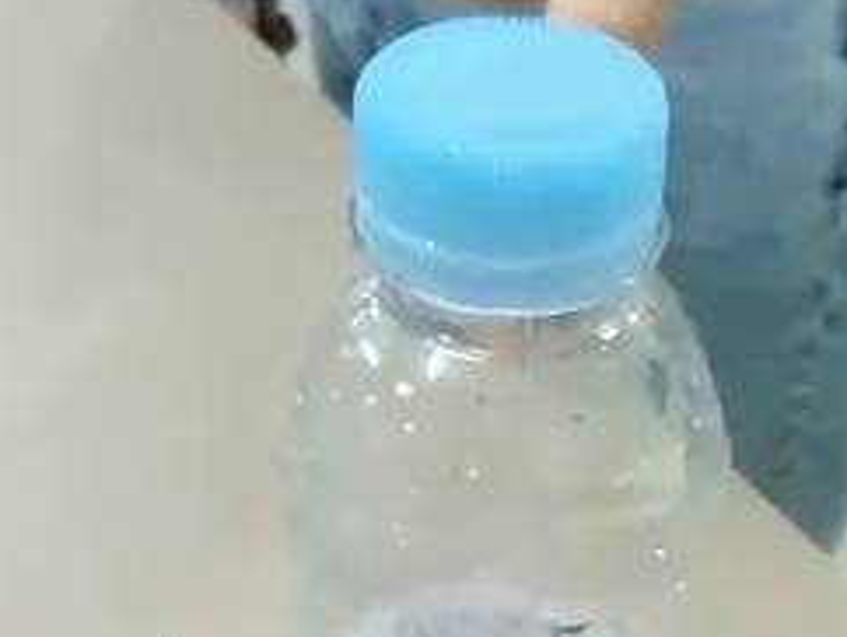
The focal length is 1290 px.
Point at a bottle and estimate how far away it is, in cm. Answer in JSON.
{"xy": [502, 456], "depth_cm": 13.2}
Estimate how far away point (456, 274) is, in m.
0.121
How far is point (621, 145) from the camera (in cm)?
11.4
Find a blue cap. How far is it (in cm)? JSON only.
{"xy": [512, 141], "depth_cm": 11.3}
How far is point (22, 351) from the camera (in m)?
0.372
